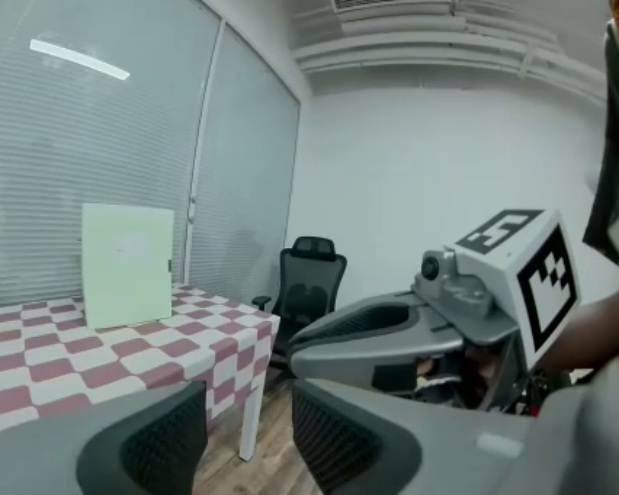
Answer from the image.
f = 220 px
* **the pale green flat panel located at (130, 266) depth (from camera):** 0.44 m.
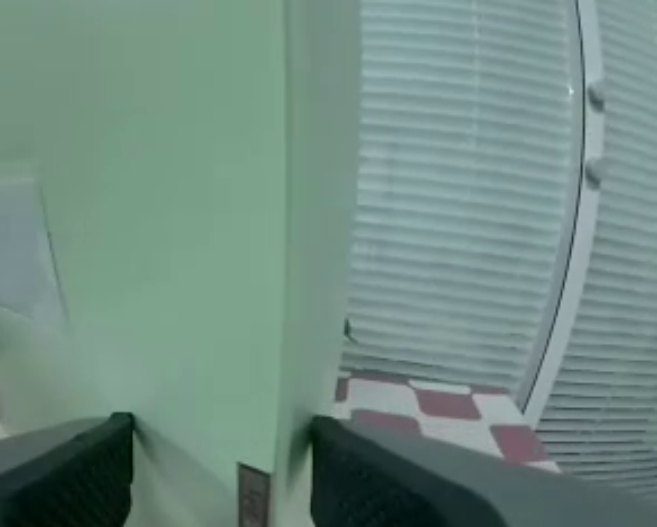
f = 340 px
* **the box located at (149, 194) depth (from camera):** 0.07 m.
